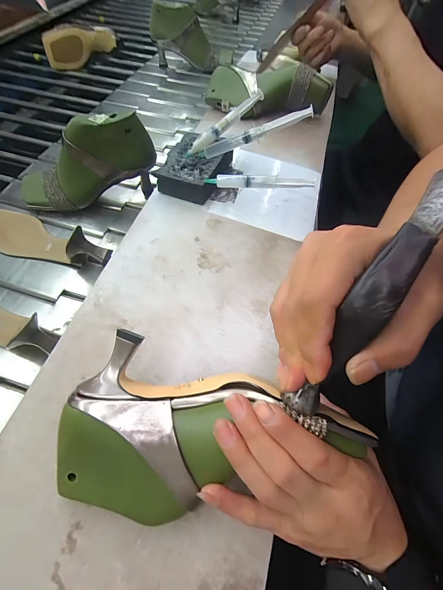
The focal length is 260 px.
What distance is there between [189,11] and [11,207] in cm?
65.5

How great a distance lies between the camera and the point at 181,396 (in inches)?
8.32

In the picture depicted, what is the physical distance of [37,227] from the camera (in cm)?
42.6

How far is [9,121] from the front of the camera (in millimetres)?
614

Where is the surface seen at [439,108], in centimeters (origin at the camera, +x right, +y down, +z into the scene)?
(34.3, -29.3, 41.7)

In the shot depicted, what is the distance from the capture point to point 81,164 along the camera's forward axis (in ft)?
1.330

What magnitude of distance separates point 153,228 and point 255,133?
0.198 meters

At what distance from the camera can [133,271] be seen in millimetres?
332

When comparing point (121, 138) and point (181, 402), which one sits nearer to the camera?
point (181, 402)

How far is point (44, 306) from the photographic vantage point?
364mm

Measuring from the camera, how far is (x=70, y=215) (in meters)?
0.449

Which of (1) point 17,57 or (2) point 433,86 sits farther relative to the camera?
(1) point 17,57

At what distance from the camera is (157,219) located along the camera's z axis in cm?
37.9

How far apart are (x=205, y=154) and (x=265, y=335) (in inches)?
11.37

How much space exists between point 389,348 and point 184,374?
19.1cm

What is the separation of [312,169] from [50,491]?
54.9cm

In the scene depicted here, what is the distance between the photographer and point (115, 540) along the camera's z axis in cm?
20.5

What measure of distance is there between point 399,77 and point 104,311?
59.6cm

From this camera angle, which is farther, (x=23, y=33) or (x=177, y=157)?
(x=23, y=33)

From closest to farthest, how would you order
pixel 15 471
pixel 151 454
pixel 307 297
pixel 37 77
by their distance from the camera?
pixel 307 297, pixel 151 454, pixel 15 471, pixel 37 77

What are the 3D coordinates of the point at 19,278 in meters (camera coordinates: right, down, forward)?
(-0.294, -0.024, 0.385)

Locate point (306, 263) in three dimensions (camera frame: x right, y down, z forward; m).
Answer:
(0.057, -0.021, 0.177)

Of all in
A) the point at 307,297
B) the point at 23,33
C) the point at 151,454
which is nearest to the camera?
the point at 307,297
